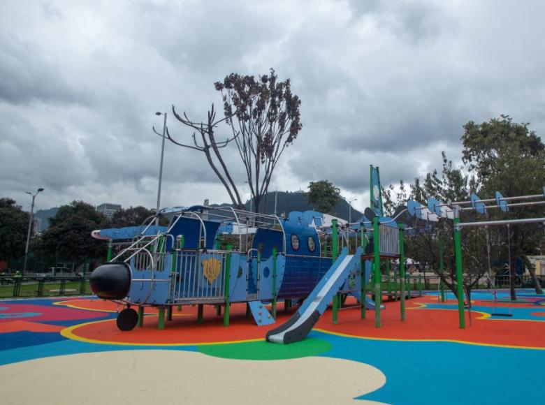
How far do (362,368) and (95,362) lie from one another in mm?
4293

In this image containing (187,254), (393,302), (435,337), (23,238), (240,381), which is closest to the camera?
(240,381)

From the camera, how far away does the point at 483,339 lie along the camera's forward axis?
29.1 ft

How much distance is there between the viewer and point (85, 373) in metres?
5.80

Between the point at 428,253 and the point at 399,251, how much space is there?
7.04m

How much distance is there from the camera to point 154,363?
6.48 meters

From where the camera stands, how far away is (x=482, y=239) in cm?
1723

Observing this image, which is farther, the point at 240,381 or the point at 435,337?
the point at 435,337

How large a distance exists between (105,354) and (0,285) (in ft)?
103

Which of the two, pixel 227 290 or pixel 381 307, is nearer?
pixel 227 290

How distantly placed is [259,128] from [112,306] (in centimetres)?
1638

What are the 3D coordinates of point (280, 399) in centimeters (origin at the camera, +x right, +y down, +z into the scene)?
(9, 227, 464)

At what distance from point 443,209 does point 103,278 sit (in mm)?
9715

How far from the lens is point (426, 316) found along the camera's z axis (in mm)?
13914

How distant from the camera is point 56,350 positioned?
747 centimetres

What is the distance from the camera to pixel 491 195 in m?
21.4

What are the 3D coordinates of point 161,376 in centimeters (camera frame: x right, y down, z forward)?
(-155, 245, 564)

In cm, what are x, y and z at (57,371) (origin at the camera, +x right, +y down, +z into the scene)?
(-315, 248, 590)

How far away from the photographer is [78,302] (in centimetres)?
1898

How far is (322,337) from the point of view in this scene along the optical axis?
9391mm

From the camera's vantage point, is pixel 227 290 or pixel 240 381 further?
pixel 227 290

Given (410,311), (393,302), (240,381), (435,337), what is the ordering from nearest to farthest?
1. (240,381)
2. (435,337)
3. (410,311)
4. (393,302)

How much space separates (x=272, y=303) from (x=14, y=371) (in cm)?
821
